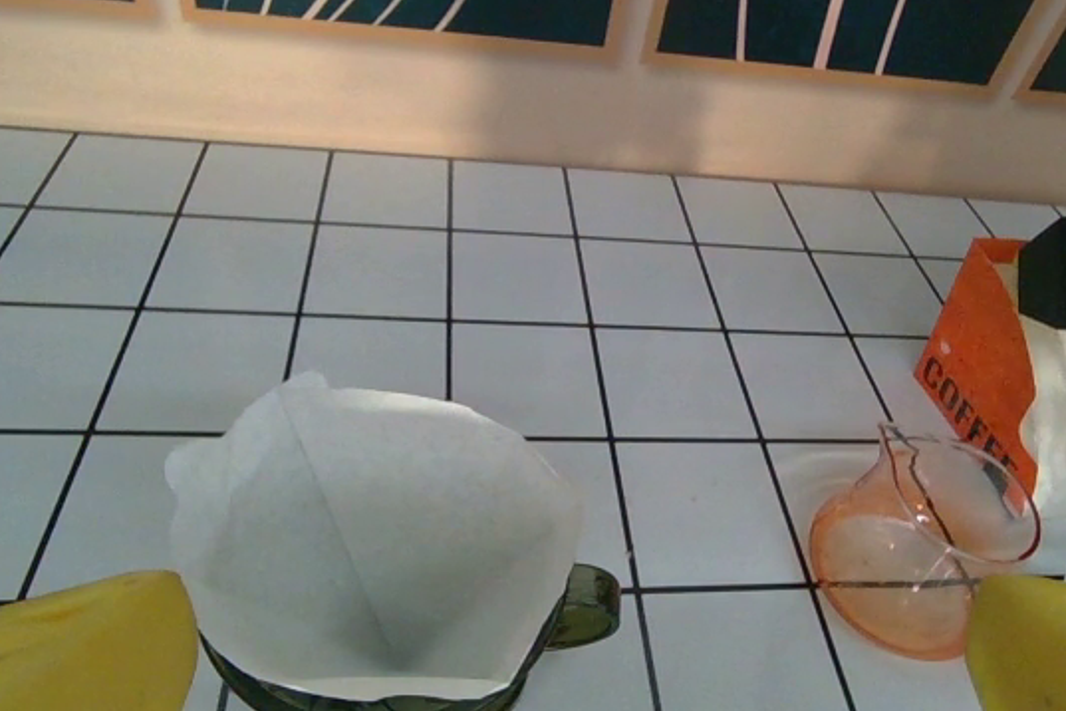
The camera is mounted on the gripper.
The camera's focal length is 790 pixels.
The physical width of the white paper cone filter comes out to 107 mm.
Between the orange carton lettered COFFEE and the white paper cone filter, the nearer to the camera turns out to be the white paper cone filter.
